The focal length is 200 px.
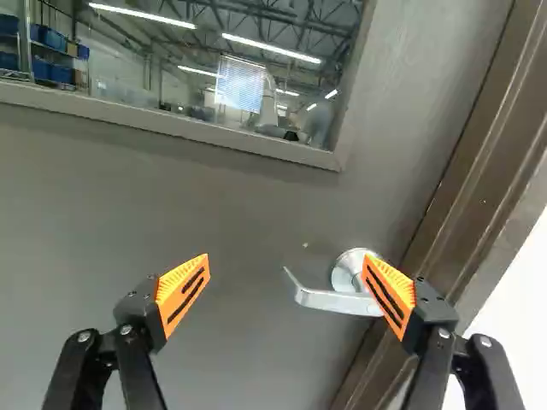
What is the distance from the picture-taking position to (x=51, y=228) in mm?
269

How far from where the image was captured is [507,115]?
0.204 metres

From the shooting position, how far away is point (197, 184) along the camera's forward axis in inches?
10.18

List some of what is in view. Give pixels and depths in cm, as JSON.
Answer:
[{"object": "big shut door", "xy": [239, 221], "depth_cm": 27.6}, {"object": "shiny handle", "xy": [329, 301], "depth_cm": 24.5}]

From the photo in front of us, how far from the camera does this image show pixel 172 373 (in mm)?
355

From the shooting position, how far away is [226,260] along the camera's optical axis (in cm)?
29.0

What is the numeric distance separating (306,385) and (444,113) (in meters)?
0.492

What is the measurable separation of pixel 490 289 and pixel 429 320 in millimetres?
194

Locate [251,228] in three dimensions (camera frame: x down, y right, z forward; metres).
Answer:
(0.021, -0.040, 0.280)

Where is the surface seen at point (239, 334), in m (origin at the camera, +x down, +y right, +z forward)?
(0.199, -0.067, 0.332)

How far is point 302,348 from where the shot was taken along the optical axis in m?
0.350

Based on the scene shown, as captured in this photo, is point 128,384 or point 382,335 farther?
point 382,335

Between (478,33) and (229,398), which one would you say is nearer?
(478,33)

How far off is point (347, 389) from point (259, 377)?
0.534 feet

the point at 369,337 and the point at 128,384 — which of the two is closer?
the point at 128,384

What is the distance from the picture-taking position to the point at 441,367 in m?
0.087

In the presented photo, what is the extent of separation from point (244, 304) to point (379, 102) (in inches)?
12.97

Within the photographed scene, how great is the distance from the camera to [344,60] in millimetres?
225
